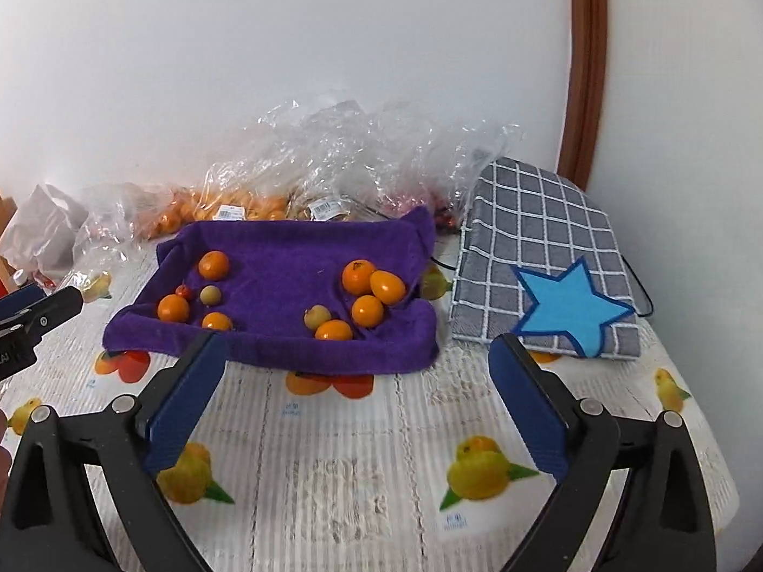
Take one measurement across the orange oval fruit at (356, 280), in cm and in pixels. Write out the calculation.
Physical span ≈ 4.0 cm
Edges: (354, 294), (361, 259)
Span in the image = sqrt((361 - 354)^2 + (294 - 259)^2) = 36 px
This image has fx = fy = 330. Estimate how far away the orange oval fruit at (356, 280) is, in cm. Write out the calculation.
Depth = focal length * physical span / span in the image = 330 * 4.0 / 36 = 36.7 cm
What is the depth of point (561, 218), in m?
0.42
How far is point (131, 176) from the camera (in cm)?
58.1
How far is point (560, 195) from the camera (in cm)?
44.5
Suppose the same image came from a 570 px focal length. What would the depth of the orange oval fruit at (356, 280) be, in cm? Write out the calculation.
Depth = focal length * physical span / span in the image = 570 * 4.0 / 36 = 63.3 cm
